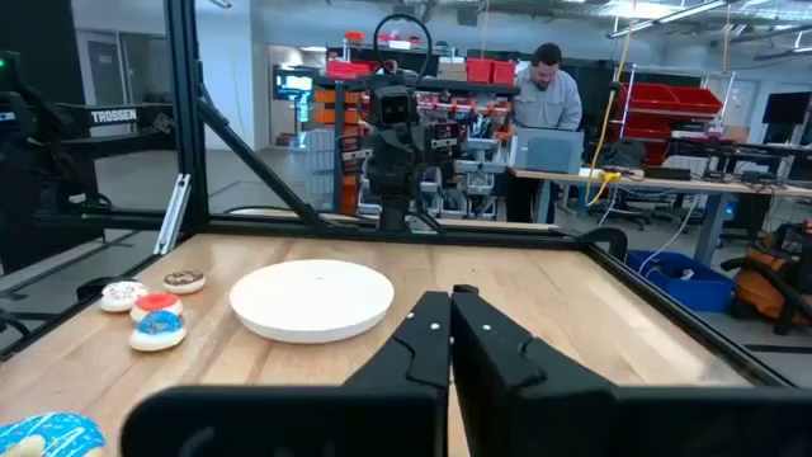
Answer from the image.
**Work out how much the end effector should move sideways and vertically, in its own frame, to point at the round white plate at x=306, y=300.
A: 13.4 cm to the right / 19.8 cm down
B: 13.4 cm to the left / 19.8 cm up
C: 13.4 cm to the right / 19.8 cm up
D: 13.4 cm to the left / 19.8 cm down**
D

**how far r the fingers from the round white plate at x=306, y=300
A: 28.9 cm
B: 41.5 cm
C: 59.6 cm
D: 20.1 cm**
B

